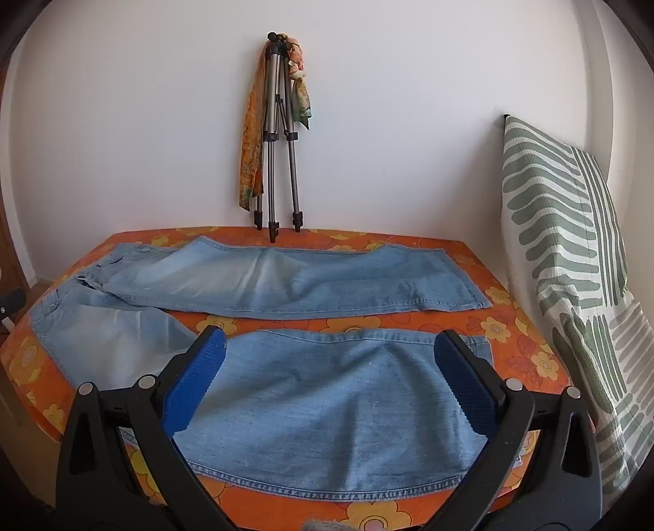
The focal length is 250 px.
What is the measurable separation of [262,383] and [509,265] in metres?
0.555

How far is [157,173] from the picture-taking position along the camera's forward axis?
58.7 centimetres

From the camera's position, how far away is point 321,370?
0.953ft

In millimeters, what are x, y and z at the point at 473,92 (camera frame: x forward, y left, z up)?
(485, -387, 443)

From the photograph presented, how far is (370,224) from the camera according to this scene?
679mm

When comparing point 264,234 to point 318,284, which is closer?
point 318,284

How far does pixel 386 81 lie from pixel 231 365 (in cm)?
65.2

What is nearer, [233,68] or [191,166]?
[233,68]

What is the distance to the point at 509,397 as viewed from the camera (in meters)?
0.054

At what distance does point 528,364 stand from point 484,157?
54.9 centimetres

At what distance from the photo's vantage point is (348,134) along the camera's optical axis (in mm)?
564

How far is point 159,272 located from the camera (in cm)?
42.9

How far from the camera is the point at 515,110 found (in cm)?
48.9

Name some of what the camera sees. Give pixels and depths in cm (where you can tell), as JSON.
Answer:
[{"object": "folded tripod", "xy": [271, 137], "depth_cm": 48.6}, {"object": "green-striped pillow", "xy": [572, 262]}]

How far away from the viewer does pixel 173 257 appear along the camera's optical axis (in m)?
0.458

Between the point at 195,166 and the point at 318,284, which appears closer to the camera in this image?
the point at 318,284

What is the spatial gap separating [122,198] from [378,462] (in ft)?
3.068

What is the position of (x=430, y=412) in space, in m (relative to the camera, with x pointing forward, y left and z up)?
(0.237, -0.118, -0.178)
